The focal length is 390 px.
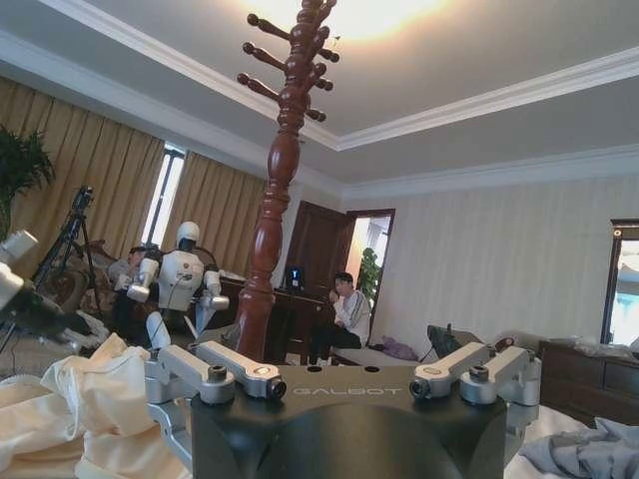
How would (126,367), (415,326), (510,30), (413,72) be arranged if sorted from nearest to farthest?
(126,367)
(510,30)
(413,72)
(415,326)

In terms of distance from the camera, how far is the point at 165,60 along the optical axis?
3.27m

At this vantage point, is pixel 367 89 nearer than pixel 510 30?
No

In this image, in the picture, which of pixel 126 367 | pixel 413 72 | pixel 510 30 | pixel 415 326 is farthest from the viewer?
pixel 415 326

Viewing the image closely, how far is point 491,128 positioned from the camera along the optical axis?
3088mm

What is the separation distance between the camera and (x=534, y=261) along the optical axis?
3.27 meters

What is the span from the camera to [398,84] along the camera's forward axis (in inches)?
118.60

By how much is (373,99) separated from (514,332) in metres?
2.13

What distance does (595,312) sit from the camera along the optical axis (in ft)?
9.30

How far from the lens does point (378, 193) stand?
5028mm

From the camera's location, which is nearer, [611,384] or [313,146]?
[611,384]

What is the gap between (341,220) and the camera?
5.38 meters

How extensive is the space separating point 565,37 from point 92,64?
377.6 cm

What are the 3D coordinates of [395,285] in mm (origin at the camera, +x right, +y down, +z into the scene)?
(907, 482, 4383)

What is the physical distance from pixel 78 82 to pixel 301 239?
2.87 metres

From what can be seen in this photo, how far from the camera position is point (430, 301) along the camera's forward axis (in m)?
3.97

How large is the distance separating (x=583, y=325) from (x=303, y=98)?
9.590 ft

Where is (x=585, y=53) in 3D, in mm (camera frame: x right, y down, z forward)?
(1596, -1120, 2284)

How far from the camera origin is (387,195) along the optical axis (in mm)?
4878

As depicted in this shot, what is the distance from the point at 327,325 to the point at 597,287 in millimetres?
2250

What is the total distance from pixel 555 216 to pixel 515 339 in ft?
4.14

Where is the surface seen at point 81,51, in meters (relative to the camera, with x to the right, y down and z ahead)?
(-2.044, -1.681, 3.392)
